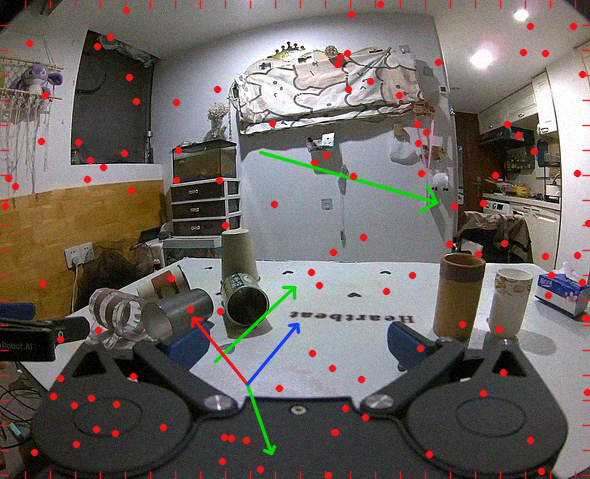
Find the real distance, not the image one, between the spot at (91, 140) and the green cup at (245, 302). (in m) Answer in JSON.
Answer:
{"answer_m": 1.31}
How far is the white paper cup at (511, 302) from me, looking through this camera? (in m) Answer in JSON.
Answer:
{"answer_m": 0.31}
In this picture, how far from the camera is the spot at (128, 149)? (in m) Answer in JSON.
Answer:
{"answer_m": 1.29}
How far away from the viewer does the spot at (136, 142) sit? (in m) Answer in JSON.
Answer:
{"answer_m": 1.35}
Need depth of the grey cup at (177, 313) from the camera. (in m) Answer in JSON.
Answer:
{"answer_m": 0.37}
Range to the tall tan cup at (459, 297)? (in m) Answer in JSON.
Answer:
{"answer_m": 0.34}
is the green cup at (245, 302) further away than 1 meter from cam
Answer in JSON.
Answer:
{"answer": false}
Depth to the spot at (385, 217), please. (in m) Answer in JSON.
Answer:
{"answer_m": 1.30}
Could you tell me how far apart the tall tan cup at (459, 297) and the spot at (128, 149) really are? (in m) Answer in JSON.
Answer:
{"answer_m": 1.70}
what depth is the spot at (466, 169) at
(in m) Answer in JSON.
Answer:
{"answer_m": 2.86}
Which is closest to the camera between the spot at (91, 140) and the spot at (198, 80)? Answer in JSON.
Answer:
{"answer": "spot at (91, 140)"}
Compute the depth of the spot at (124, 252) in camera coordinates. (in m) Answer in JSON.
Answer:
{"answer_m": 1.21}
